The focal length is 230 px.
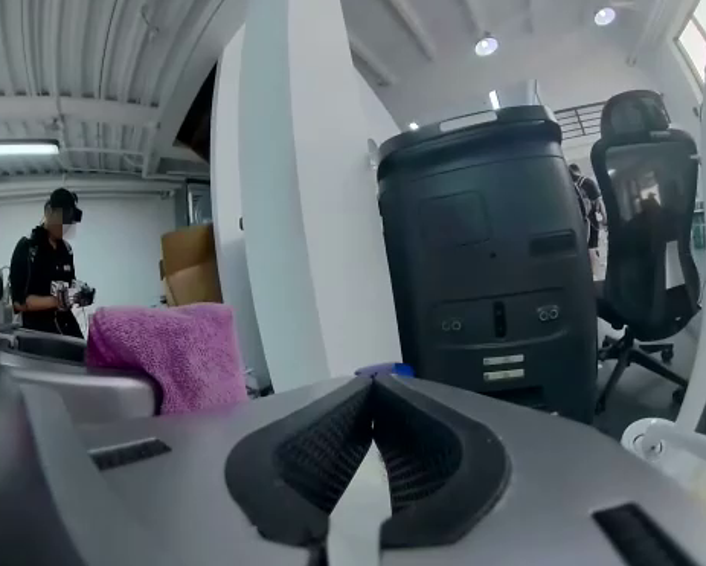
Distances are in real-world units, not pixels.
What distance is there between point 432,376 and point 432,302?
7.96 inches

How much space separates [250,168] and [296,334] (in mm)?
352

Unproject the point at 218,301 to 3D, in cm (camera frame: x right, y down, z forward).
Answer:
(-80.4, 12.0, 129.4)

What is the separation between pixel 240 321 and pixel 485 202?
1224 millimetres

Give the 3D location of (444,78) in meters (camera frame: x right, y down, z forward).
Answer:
(2.023, -4.592, 3.798)

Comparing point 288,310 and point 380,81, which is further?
point 380,81

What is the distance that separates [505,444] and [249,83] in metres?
0.693

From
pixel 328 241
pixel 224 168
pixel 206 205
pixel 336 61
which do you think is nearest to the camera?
pixel 328 241

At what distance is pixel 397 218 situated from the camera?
22.11 inches

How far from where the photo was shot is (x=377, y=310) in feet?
1.619

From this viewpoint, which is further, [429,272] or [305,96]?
[429,272]

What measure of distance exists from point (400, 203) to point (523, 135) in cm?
34.5

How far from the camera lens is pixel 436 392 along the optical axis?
0.091m

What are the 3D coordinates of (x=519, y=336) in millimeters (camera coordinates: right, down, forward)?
(384, 133, 461)

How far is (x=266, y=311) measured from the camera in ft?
1.541

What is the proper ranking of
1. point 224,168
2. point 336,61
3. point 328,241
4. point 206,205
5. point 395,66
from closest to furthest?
point 328,241, point 336,61, point 224,168, point 206,205, point 395,66

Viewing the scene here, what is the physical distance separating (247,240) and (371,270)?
27.6 cm

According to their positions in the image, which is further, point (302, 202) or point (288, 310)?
point (288, 310)

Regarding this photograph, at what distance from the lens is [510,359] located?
1.560ft

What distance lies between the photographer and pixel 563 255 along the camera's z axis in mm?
400

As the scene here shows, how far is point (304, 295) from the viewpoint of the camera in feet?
1.247

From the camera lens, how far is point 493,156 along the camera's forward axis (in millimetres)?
426

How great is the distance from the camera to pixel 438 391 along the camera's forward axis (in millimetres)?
92
